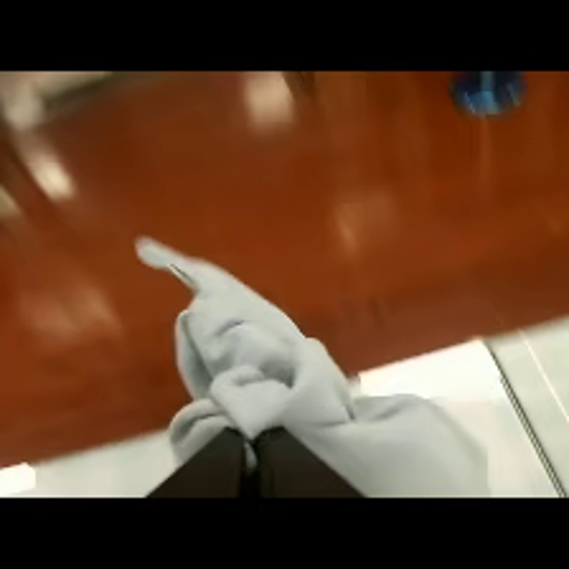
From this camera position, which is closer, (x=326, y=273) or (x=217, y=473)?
(x=217, y=473)

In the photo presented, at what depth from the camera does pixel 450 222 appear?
2.075ft

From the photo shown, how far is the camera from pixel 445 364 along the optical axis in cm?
59.1

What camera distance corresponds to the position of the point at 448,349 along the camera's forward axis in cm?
60.2

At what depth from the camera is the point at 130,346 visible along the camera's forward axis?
0.68 meters

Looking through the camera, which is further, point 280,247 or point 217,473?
point 280,247

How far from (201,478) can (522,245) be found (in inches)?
22.83

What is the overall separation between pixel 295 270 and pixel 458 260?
6.92 inches

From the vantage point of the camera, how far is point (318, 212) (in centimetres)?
64.4

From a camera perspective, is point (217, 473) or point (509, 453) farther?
point (509, 453)

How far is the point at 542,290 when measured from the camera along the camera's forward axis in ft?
2.00

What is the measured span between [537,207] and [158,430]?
1.542ft

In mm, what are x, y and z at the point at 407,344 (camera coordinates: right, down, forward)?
(169, 29, 613)

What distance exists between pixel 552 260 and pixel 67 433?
0.56 meters

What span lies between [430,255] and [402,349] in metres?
0.11

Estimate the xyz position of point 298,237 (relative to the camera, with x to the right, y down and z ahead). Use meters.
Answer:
(0.058, -0.088, 0.649)

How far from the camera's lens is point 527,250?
620 mm

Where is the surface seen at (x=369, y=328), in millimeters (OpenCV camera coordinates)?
(133, 13, 631)

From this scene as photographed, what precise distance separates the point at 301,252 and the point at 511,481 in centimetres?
30.9

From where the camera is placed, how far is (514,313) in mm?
604

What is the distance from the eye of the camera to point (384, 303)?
0.64 m
